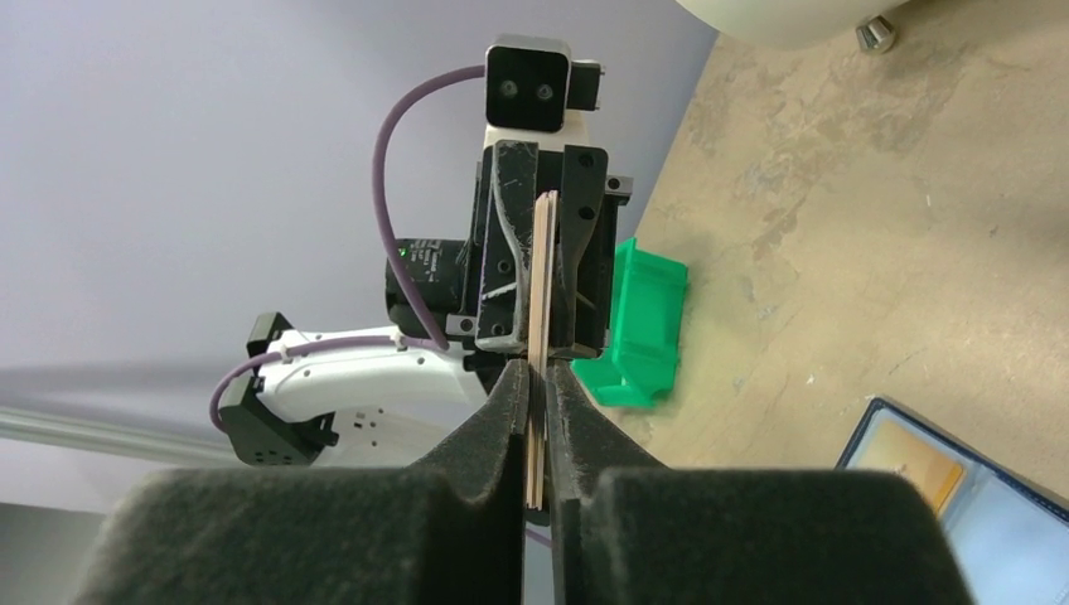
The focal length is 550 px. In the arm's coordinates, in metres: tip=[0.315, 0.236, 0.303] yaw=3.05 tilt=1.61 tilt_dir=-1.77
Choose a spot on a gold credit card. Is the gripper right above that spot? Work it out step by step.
Gold credit card: pixel (900, 453)
Where the gripper would land: right of the picture
Gap right in the picture ≈ -0.079 m
Gap up in the picture ≈ 0.079 m
Picture right, in the arm's axes = (cos(yaw), sin(yaw)) = (cos(3.05), sin(3.05)) = (-0.996, 0.091)
Picture up, in the arm's axes = (-sin(yaw), cos(yaw)) = (-0.091, -0.996)
Move = gap right × picture right + gap up × picture up = -0.079 × (-0.996, 0.091) + 0.079 × (-0.091, -0.996) = (0.071, -0.086) m
New position = tip + move = (0.315, 0.236) + (0.071, -0.086) = (0.386, 0.150) m
Distance to move = √(0.071² + (-0.086)²) = 0.112 m
Lined up (within 0.02 m)? 0.112 ≥ 0.02, so no
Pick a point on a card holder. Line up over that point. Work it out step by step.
Card holder: pixel (1004, 517)
Where the gripper would land: right of the picture
Gap right in the picture ≈ -0.046 m
Gap up in the picture ≈ 0.025 m
Picture right, in the arm's axes = (cos(yaw), sin(yaw)) = (cos(3.05), sin(3.05)) = (-0.996, 0.091)
Picture up, in the arm's axes = (-sin(yaw), cos(yaw)) = (-0.091, -0.996)
Move = gap right × picture right + gap up × picture up = -0.046 × (-0.996, 0.091) + 0.025 × (-0.091, -0.996) = (0.044, -0.029) m
New position = tip + move = (0.315, 0.236) + (0.044, -0.029) = (0.359, 0.207) m
Distance to move = √(0.044² + (-0.029)²) = 0.053 m
Lined up already (within 0.02 m)? 0.053 ≥ 0.02, so no
